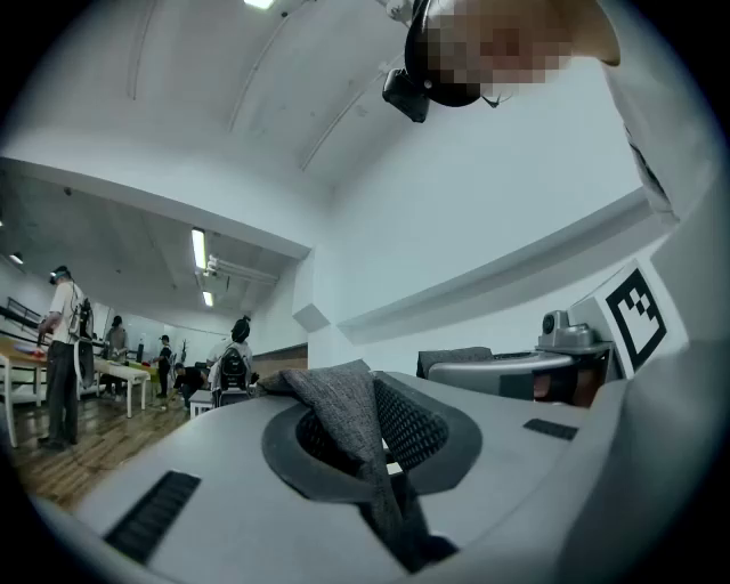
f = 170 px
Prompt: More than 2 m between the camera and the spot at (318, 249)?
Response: no

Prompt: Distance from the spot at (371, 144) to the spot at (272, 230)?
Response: 1.53 m

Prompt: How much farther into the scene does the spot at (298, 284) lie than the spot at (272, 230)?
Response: 0.24 m

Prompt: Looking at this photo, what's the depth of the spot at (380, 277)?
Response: 1.02 m

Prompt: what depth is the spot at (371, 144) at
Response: 1.69 m

